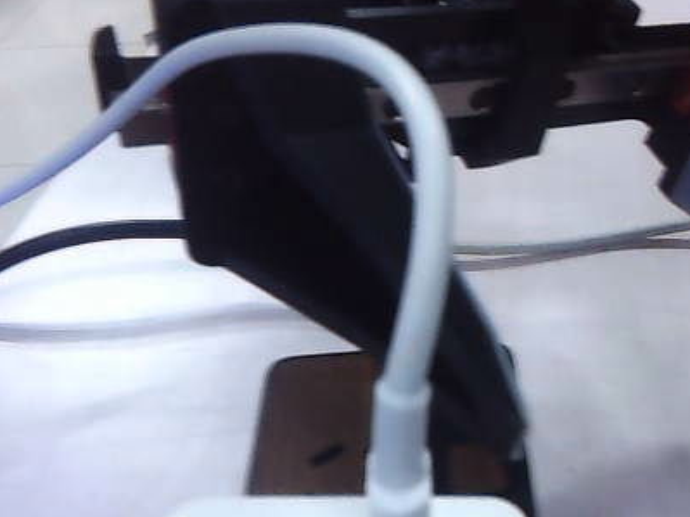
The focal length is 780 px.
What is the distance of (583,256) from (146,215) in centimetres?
18.6

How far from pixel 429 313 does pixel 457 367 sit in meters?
0.06

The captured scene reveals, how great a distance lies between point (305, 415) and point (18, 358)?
13.9 cm

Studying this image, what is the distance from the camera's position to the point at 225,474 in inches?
9.43

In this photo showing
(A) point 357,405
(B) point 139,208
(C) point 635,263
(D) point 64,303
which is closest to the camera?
(A) point 357,405

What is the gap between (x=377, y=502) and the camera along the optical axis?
2.97 inches

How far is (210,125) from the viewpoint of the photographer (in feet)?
0.48

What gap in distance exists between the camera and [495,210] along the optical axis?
31.7cm

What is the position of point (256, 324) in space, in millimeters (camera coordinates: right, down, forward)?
(-32, 24, 288)

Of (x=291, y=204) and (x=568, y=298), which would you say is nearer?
(x=291, y=204)

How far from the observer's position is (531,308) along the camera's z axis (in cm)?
27.2

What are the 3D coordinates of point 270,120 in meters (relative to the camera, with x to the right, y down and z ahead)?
(-0.012, -0.023, 0.132)

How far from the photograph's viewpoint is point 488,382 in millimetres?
126

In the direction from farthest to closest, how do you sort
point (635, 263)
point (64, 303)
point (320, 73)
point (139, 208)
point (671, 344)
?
point (139, 208) → point (64, 303) → point (635, 263) → point (671, 344) → point (320, 73)

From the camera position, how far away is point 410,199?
132 mm

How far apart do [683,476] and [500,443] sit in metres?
0.11

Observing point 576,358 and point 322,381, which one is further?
point 576,358

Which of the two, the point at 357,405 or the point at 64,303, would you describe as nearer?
the point at 357,405

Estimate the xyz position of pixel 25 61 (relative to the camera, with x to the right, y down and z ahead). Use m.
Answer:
(-0.943, -0.582, 2.484)

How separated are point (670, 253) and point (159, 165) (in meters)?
0.23

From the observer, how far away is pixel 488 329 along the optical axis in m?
0.13

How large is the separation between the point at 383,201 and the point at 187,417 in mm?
153

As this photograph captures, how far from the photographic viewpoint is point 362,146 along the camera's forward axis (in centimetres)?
13.3
